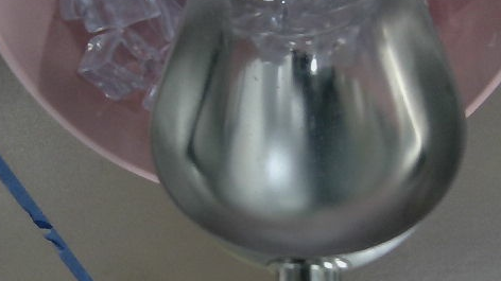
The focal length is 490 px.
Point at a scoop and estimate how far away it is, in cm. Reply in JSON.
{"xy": [307, 134], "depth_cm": 11.1}
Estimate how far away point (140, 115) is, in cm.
22.3
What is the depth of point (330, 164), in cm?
11.0
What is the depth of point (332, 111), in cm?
11.3
